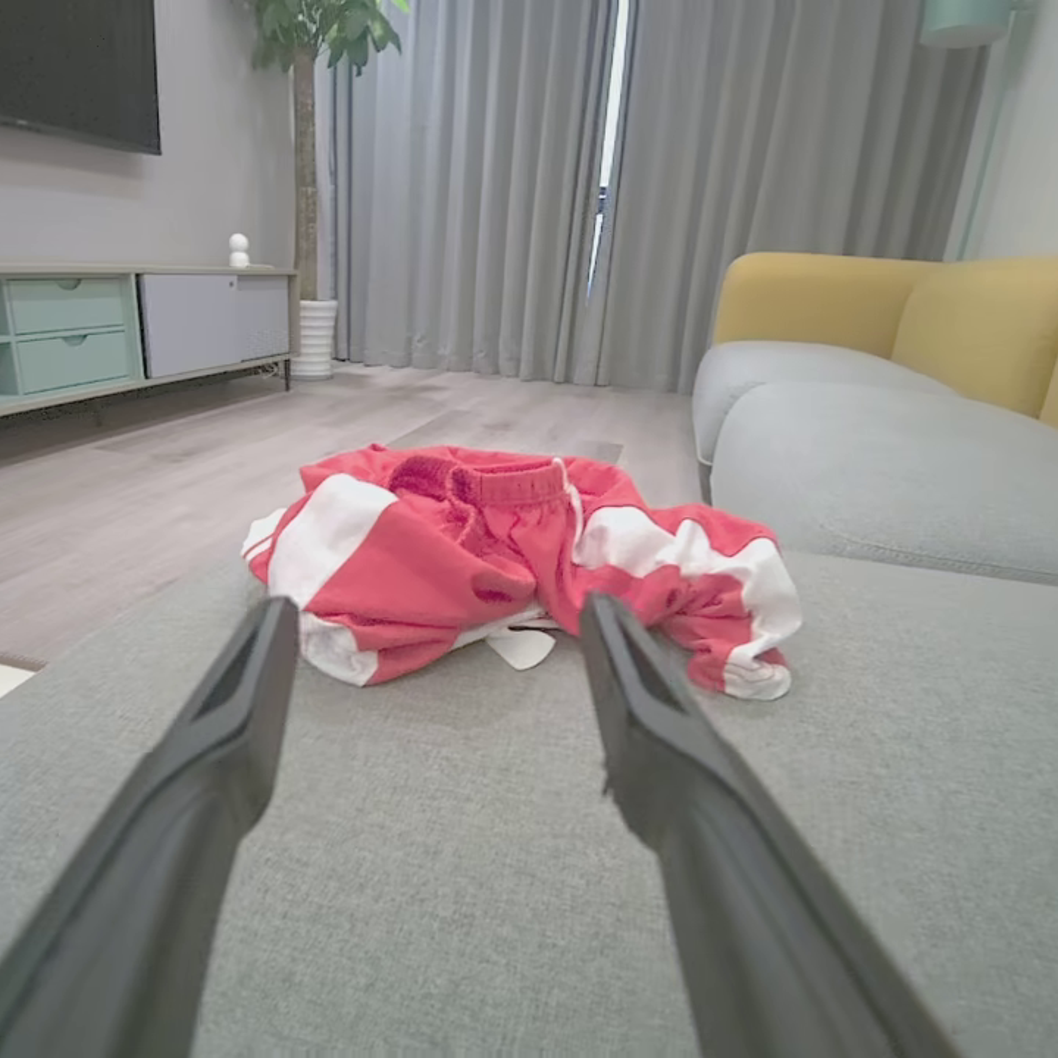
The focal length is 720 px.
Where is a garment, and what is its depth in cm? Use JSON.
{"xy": [438, 545], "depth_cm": 30.8}
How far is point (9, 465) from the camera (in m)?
1.88
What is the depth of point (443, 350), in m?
3.93
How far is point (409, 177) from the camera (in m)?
3.69
